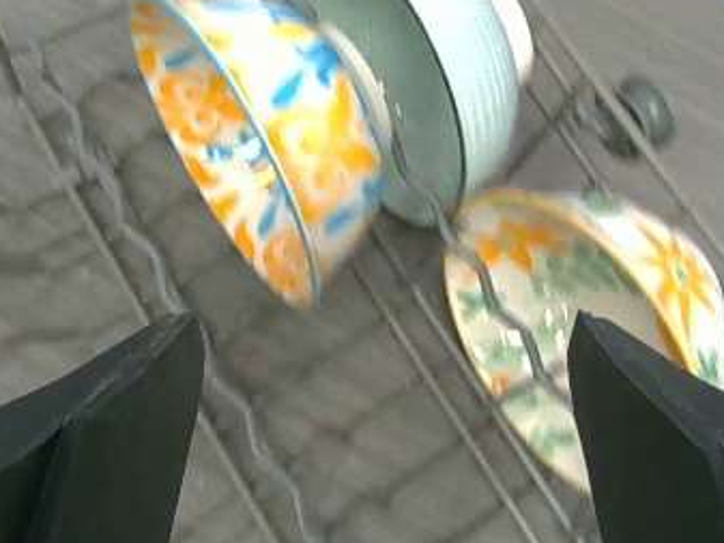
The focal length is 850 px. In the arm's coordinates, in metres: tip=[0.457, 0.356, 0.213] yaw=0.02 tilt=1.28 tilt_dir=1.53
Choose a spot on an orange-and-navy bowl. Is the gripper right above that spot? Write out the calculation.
Orange-and-navy bowl: at (265, 116)
Going straight down, the gripper lands at: (299, 470)
Offset right in the picture: about -0.022 m
Offset up in the picture: about 0.080 m
Picture right, in the arm's axes = (cos(yaw), sin(yaw)) = (cos(0.02), sin(0.02)) = (1.000, 0.020)
Picture up, in the arm's axes = (-sin(yaw), cos(yaw)) = (-0.020, 1.000)
Move = offset right * picture right + offset up * picture up = -0.022 * (1.000, 0.020) + 0.080 * (-0.020, 1.000) = (-0.024, 0.080) m
Target = tip + move = (0.457, 0.356) + (-0.024, 0.080) = (0.433, 0.436) m
Distance to move = sqrt((-0.024)^2 + 0.080^2) = 0.084 m
Lined up (within 0.02 m)? 0.084 >= 0.02, so no
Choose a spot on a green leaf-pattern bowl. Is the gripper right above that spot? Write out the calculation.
Green leaf-pattern bowl: at (561, 254)
Going straight down, the gripper lands at: (299, 470)
Offset right in the picture: about 0.094 m
Offset up in the picture: about 0.077 m
Picture right, in the arm's axes = (cos(yaw), sin(yaw)) = (cos(0.02), sin(0.02)) = (1.000, 0.020)
Picture up, in the arm's axes = (-sin(yaw), cos(yaw)) = (-0.020, 1.000)
Move = offset right * picture right + offset up * picture up = 0.094 * (1.000, 0.020) + 0.077 * (-0.020, 1.000) = (0.092, 0.079) m
Target = tip + move = (0.457, 0.356) + (0.092, 0.079) = (0.549, 0.435) m
Distance to move = sqrt(0.092^2 + 0.079^2) = 0.121 m
Lined up (within 0.02 m)? 0.121 >= 0.02, so no
